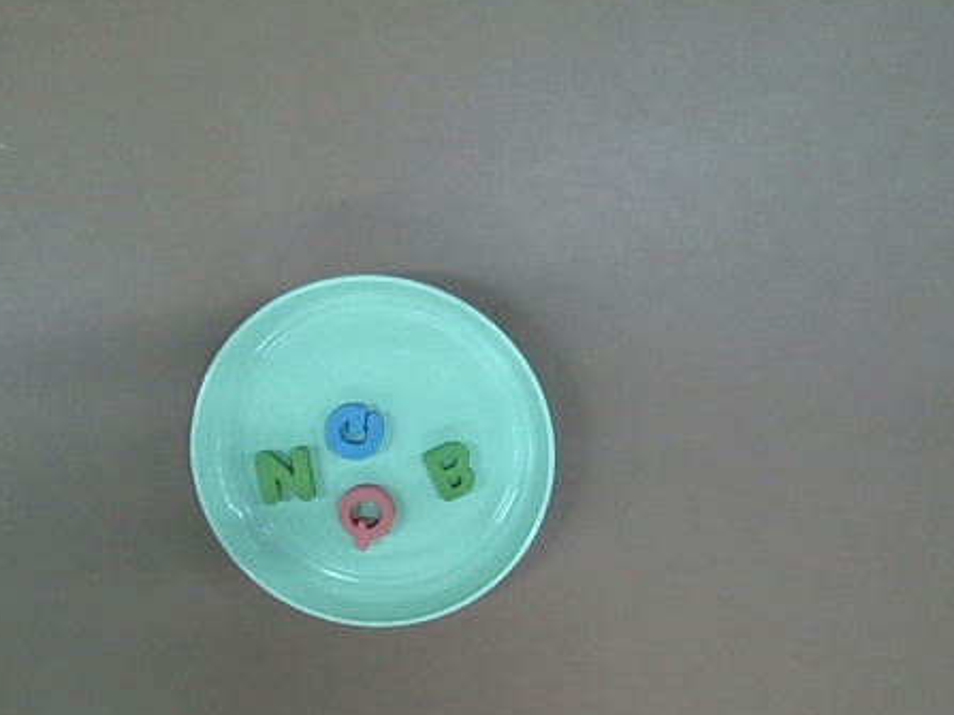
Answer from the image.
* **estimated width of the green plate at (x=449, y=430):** 20cm
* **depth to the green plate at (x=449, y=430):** 47cm
